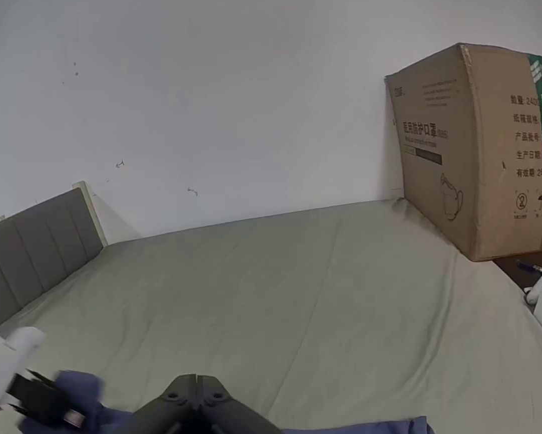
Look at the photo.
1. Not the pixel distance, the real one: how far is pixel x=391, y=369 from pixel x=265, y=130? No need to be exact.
101cm
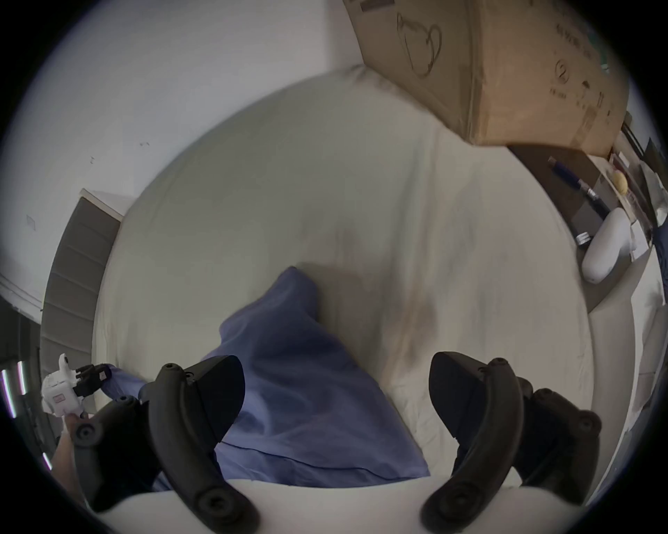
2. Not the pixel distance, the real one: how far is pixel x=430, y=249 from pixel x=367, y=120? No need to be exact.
21cm
